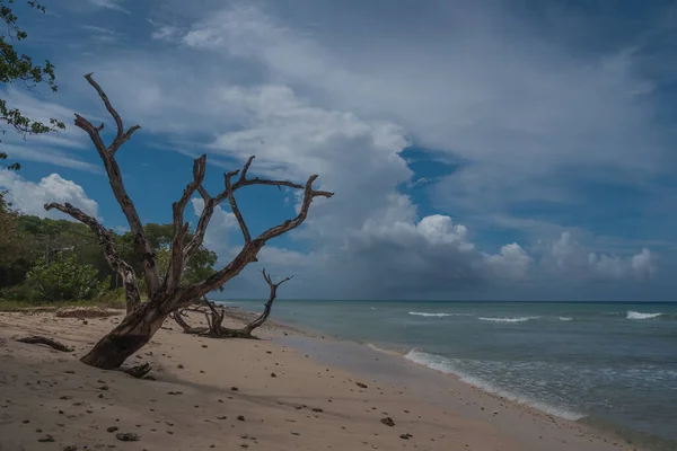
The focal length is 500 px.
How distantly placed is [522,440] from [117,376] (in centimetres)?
646

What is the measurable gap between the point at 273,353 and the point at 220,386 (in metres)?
6.00

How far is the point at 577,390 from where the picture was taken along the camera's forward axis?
1330 cm

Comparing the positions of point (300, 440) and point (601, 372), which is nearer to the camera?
point (300, 440)

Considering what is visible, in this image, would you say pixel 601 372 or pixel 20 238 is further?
pixel 20 238

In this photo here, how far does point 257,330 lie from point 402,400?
14.6 metres

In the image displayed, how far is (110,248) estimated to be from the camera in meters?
9.09

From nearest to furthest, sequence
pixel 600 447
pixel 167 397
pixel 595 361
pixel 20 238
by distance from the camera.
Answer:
pixel 167 397 → pixel 600 447 → pixel 595 361 → pixel 20 238

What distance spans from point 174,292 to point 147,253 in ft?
3.08

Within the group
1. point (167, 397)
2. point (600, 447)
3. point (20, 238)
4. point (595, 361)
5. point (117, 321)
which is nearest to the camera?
point (167, 397)

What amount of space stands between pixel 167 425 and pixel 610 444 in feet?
25.3

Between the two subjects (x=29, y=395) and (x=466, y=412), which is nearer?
(x=29, y=395)

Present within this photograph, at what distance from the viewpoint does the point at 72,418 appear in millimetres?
5023

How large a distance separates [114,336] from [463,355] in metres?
14.9

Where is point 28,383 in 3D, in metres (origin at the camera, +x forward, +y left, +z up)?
(5.93, 3.70, -1.89)

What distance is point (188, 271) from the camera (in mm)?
37062

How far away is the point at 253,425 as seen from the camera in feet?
19.9

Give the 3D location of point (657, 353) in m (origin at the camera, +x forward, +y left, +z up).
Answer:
(22.77, -14.60, -5.86)

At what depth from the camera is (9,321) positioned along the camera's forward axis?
11023mm

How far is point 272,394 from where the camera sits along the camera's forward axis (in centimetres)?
841

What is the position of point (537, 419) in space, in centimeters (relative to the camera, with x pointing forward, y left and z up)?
(991, -397, -388)

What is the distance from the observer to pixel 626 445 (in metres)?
8.91

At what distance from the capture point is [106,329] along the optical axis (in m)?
12.7
